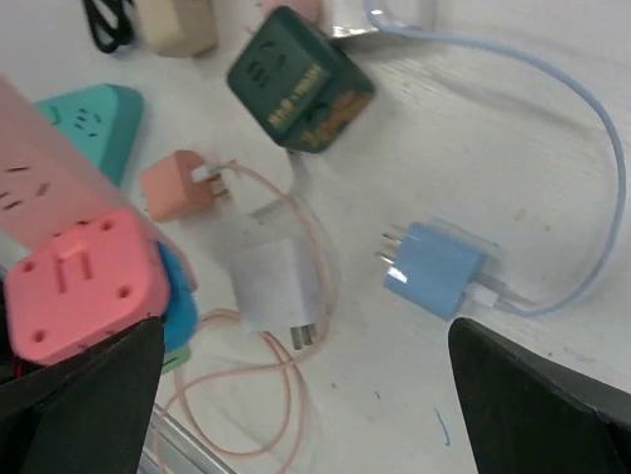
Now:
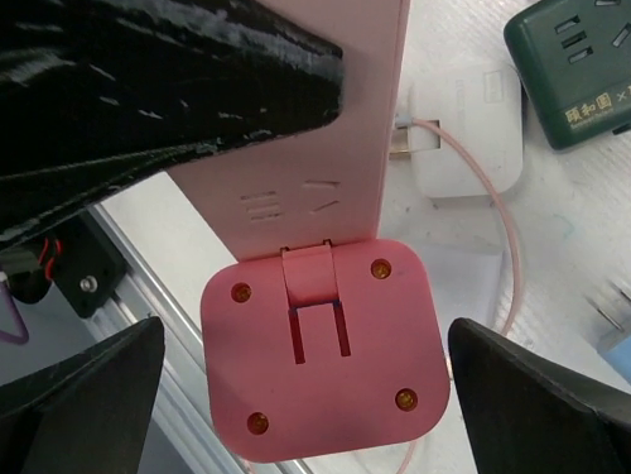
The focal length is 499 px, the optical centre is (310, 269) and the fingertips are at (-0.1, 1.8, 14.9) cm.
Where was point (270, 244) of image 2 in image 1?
[45, 235]
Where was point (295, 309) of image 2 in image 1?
[60, 263]
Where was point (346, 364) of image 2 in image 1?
[89, 283]
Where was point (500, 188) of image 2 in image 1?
[284, 190]
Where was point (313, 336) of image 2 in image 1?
[70, 274]
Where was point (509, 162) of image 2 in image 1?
[284, 171]
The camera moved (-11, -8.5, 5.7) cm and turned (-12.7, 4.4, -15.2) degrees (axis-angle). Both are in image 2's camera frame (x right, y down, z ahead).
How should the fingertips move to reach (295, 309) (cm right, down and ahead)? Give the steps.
Match in image 1: (60, 263)
Lens distortion: small
Corrected for the turn = (60, 263) rotated by (12.7, -4.4, 15.2) degrees = (25, 71)
Shift in x = 25 − 295 = -270 px
Pixels from centre = 25 − 310 = -285 px
Depth = (focal length × move right − pixels from centre × move ahead) ÷ shift = (499 × (-11) − (-285) × 5.7) ÷ (-270) = (-5489 − (-1624.5)) ÷ (-270) = -3864.5 ÷ (-270) = 14.3 cm
Right of the camera = (x − centre x) × depth ÷ focal length = (295 − 310) × 14.3 ÷ 499 = -0.4 cm
Down from the camera = (y − centre y) × depth ÷ focal length = (309 − 269) × 14.3 ÷ 499 = 1.1 cm
Offset = (right, down, depth) − fingertips = (-0.4, 1.1, 14.3) − (-0.1, 1.8, 14.9) = (-0.3, -0.7, -0.6) cm
Would closing now pinch that exact spot? yes
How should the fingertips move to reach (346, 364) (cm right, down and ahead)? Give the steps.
Match in image 1: (89, 283)
Lens distortion: small
Corrected for the turn = (89, 283) rotated by (12.7, -4.4, 15.2) degrees = (53, 102)
Shift in x = 53 − 346 = -293 px
Pixels from centre = 53 − 310 = -257 px
Depth = (focal length × move right − pixels from centre × move ahead) ÷ shift = (499 × (-11) − (-257) × 5.7) ÷ (-293) = (-5489 − (-1464.9)) ÷ (-293) = -4024.1 ÷ (-293) = 13.7 cm
Right of the camera = (x − centre x) × depth ÷ focal length = (346 − 310) × 13.7 ÷ 499 = 1.0 cm
Down from the camera = (y − centre y) × depth ÷ focal length = (364 − 269) × 13.7 ÷ 499 = 2.6 cm
Offset = (right, down, depth) − fingertips = (1.0, 2.6, 13.7) − (-0.1, 1.8, 14.9) = (1.1, 0.8, -1.2) cm
Would closing now pinch that exact spot? yes
